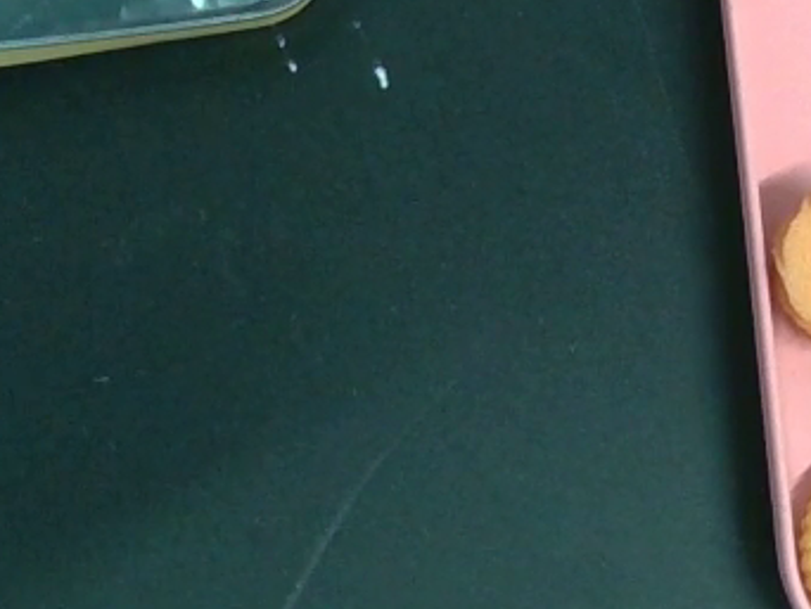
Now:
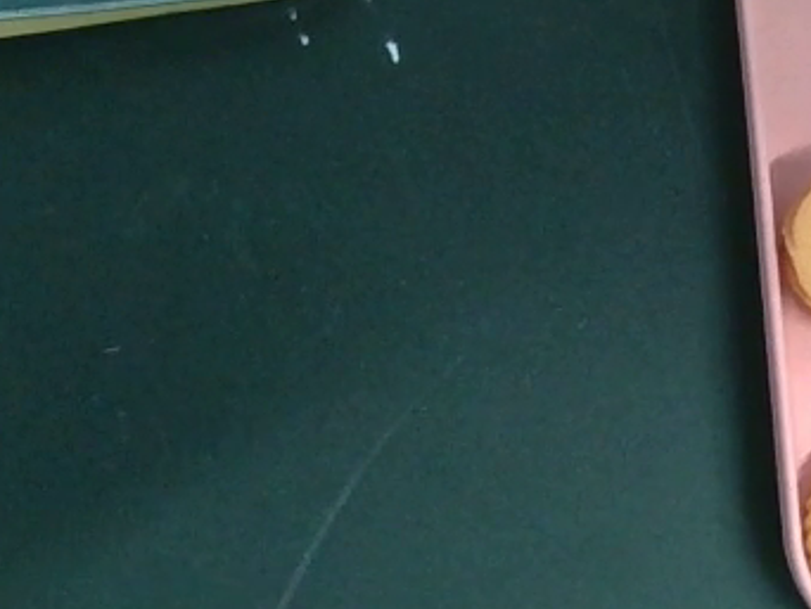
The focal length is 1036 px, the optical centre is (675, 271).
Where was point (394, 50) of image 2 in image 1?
[383, 76]
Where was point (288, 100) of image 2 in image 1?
[277, 127]
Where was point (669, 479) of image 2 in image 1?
[663, 502]
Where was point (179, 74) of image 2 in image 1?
[167, 102]
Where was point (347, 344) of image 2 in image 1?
[338, 370]
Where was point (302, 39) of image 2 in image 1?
[290, 66]
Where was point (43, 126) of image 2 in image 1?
[32, 156]
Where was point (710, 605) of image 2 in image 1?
out of view
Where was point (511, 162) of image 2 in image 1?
[500, 186]
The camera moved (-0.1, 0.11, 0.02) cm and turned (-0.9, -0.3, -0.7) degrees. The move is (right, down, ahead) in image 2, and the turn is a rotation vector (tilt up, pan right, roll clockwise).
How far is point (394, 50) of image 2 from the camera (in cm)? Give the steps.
In image 1: (383, 76)
Lens distortion: small
With the camera's turn undone = (383, 76) rotated by (0.9, 0.3, 0.7) degrees = (390, 56)
Shift in y = 56 - 50 = 6 px, too small to triangulate
Estimated depth: about 24.9 cm
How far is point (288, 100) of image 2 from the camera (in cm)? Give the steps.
In image 1: (277, 127)
Lens distortion: small
With the camera's turn undone = (277, 127) rotated by (0.9, 0.3, 0.7) degrees = (284, 106)
Shift in y = 106 - 100 = 6 px, too small to triangulate
Estimated depth: about 24.1 cm
